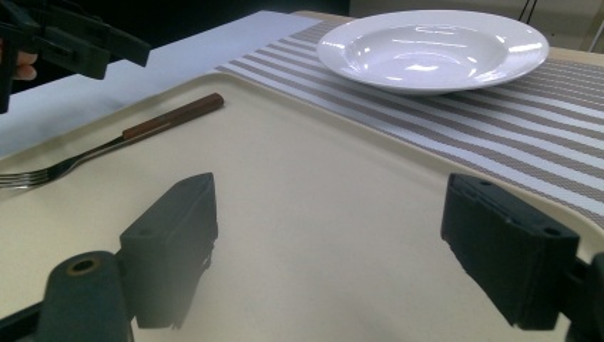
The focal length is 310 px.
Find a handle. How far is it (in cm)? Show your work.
Pixel: (208, 103)
Opposite edges: (123, 139), (221, 98)
Size in the image = √((221 - 123)² + (139 - 98)²) = 106 px
Actual size ≈ 9.5 cm
Depth = focal length × actual size / size in the image = 310 × 9.5 / 106 = 27.8 cm
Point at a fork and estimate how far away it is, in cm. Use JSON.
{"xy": [34, 178], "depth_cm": 24.8}
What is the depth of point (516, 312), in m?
0.07
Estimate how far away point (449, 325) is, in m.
0.14
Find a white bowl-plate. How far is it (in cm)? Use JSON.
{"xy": [416, 53], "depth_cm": 34.6}
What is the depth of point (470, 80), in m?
0.24
